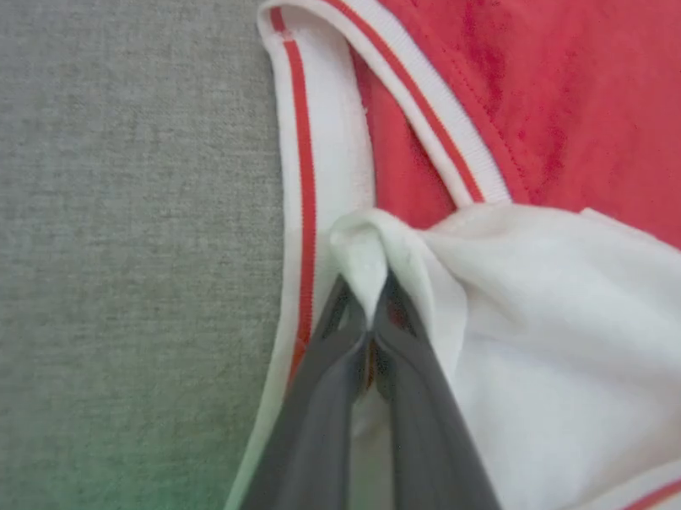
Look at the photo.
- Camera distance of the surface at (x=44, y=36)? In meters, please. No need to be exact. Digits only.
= 0.11
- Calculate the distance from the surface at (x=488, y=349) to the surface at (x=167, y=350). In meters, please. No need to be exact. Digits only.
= 0.07
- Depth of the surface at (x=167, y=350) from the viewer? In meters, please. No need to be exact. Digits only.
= 0.09
